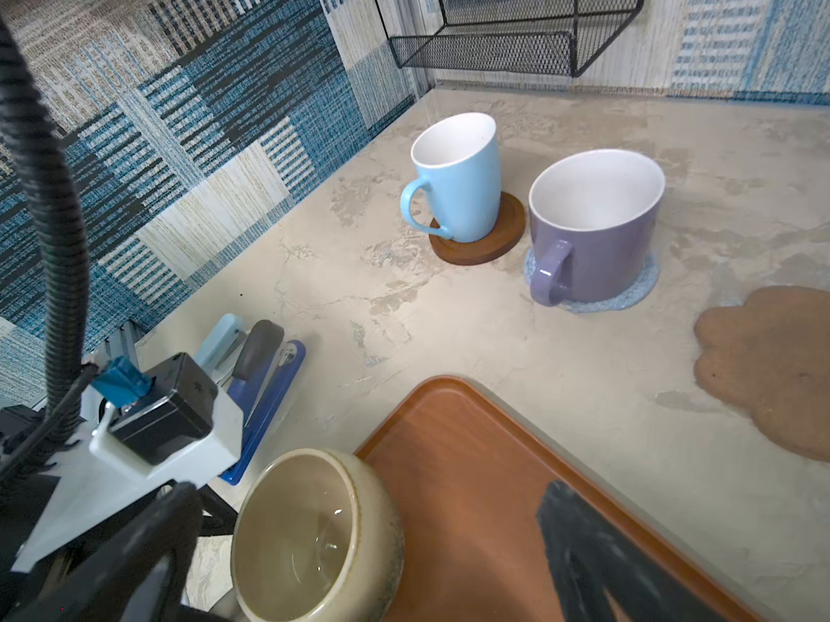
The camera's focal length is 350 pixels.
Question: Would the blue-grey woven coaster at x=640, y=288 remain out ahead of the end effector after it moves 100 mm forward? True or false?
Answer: true

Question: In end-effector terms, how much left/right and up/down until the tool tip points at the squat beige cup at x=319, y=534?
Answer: left 39 mm, then down 192 mm

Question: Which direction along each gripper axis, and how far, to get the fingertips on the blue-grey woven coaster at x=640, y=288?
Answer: right 233 mm, then down 33 mm, then forward 208 mm

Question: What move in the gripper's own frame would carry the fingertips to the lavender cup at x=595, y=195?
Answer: right 197 mm, then up 32 mm, then forward 244 mm

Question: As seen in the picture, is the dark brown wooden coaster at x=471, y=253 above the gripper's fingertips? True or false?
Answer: true

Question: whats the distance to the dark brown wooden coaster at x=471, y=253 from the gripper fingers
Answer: ~330 mm

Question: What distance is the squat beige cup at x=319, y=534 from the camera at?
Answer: ~281 mm

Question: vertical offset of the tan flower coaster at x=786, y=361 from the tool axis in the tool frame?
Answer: down 46 mm

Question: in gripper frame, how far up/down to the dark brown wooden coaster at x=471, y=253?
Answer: down 38 mm

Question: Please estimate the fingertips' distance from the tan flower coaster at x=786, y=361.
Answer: ~305 mm

